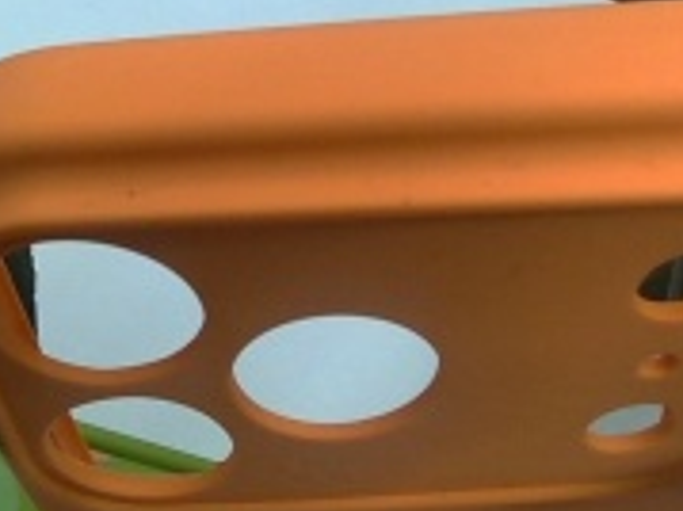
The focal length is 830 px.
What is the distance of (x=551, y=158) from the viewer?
0.055 metres

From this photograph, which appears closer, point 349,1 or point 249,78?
point 249,78

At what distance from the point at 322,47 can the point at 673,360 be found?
1.58 inches

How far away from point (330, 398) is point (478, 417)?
17.7 centimetres

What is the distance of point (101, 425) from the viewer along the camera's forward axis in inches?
8.86

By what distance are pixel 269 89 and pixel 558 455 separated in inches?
1.90

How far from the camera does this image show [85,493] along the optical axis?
0.280 ft

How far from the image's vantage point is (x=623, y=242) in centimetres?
5.9

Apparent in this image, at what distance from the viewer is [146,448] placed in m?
0.213

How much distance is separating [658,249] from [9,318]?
0.051 meters

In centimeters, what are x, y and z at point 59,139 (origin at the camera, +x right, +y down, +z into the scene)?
(-1.9, -0.8, 5.4)

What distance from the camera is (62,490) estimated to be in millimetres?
84

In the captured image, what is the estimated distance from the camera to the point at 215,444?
0.232 metres

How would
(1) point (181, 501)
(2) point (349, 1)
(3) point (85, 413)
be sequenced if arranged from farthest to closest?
(2) point (349, 1), (3) point (85, 413), (1) point (181, 501)

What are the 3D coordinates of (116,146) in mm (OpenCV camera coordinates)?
(-15, -7, 54)

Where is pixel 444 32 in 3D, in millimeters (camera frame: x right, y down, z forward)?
(7, -16, 59)

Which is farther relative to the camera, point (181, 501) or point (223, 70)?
point (181, 501)

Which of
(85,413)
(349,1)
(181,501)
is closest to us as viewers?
(181,501)

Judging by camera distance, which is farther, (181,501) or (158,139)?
(181,501)

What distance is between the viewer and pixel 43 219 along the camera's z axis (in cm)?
5.6

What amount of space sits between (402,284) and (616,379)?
23mm

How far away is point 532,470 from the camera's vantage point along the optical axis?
3.37 inches
